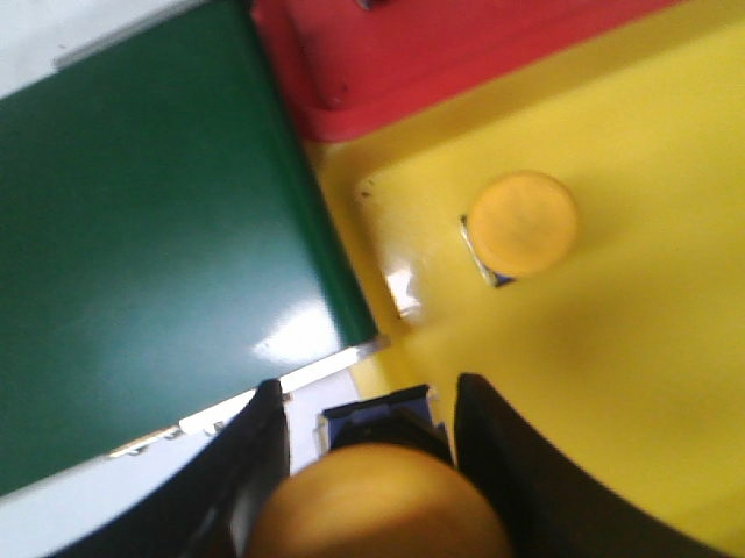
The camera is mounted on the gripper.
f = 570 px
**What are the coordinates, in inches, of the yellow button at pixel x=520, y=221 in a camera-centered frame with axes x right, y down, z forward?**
(2.1, -0.6, 7.8)

